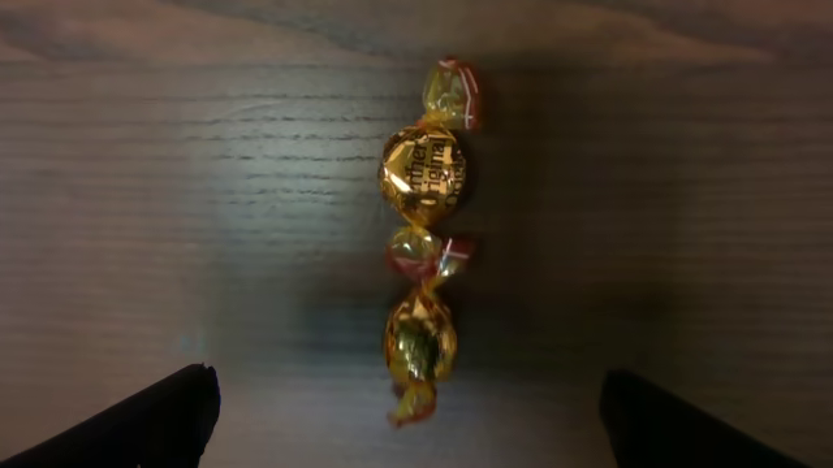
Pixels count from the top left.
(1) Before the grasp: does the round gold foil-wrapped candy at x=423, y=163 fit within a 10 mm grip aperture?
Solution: No.
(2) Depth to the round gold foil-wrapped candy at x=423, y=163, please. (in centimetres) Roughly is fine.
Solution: 10
